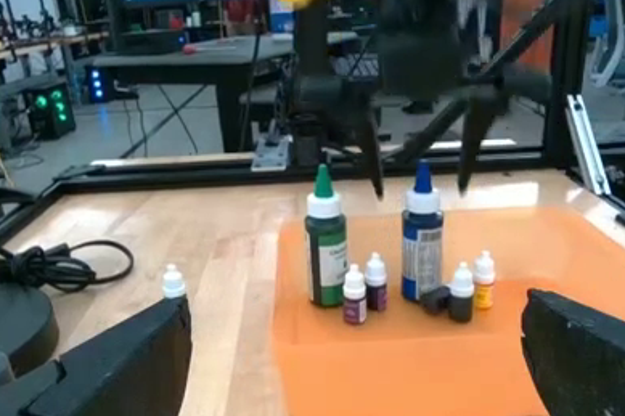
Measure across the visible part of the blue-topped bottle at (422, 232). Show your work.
True span ≈ 10.7 cm
Endpoints: (422, 161), (422, 293)
Span in pixels = 293 − 161 = 132 px
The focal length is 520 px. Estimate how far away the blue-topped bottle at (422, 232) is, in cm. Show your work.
Distance from the camera = focal length × true span / span in pixels = 520 × 10.7 / 132 = 42.2 cm
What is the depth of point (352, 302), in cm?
40.7
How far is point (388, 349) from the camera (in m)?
0.283
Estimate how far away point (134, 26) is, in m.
1.243
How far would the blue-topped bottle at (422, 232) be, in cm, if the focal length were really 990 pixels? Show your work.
Distance from the camera = focal length × true span / span in pixels = 990 × 10.7 / 132 = 80.2 cm
